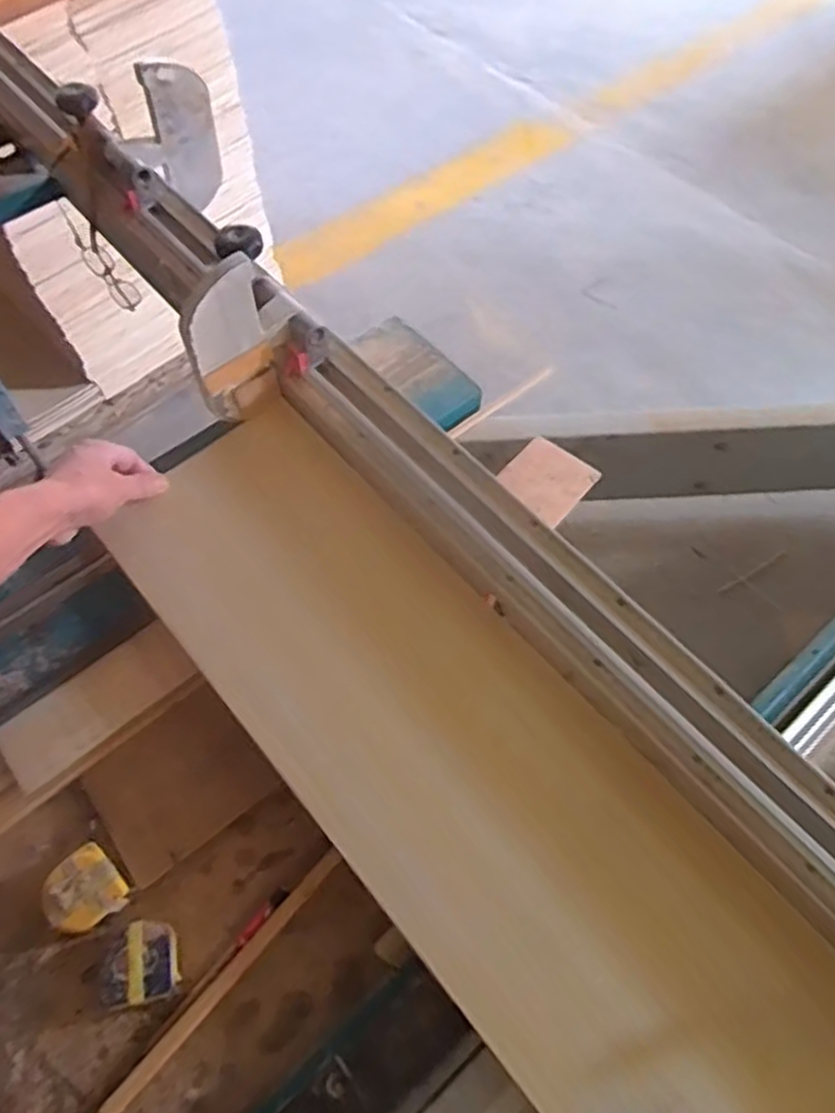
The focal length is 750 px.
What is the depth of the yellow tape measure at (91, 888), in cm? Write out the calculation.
Endpoints: (45, 915), (116, 867)
Actual size ~ 6.6 cm
Size in pixels = sqrt((116 - 45)**2 + (915 - 867)**2) = 86 px
Distance from the camera = focal length * actual size / size in pixels = 750 * 6.6 / 86 = 57.6 cm
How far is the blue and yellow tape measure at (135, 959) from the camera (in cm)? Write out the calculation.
Endpoints: (140, 919), (140, 1007)
Actual size ~ 6.4 cm
Size in pixels = 1007 - 919 = 88 px
Distance from the camera = focal length * actual size / size in pixels = 750 * 6.4 / 88 = 54.5 cm
